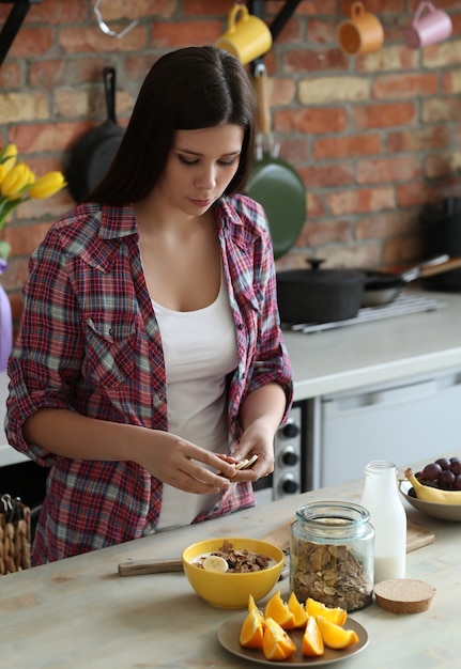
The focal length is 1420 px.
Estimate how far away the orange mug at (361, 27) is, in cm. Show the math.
Endpoints: (360, 1), (360, 54)
Physical size ≈ 14.8 cm
Size in pixels = 54 - 1 = 53 px
Distance = focal length * physical size / size in pixels = 1420 * 14.8 / 53 = 396.5 cm
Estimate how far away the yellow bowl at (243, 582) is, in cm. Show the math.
Endpoints: (181, 561), (285, 561)
Physical size ≈ 14.8 cm
Size in pixels = 285 - 181 = 104 px
Distance = focal length * physical size / size in pixels = 1420 * 14.8 / 104 = 202.1 cm
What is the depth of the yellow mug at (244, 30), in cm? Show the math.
Endpoints: (228, 17), (271, 47)
Physical size ≈ 13.6 cm
Size in pixels = sqrt((271 - 228)^2 + (47 - 17)^2) = 52 px
Distance = focal length * physical size / size in pixels = 1420 * 13.6 / 52 = 371.4 cm
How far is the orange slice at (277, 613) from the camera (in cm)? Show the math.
Endpoints: (272, 596), (294, 628)
Physical size ≈ 5.4 cm
Size in pixels = sqrt((294 - 272)^2 + (628 - 596)^2) = 39 px
Distance = focal length * physical size / size in pixels = 1420 * 5.4 / 39 = 196.6 cm
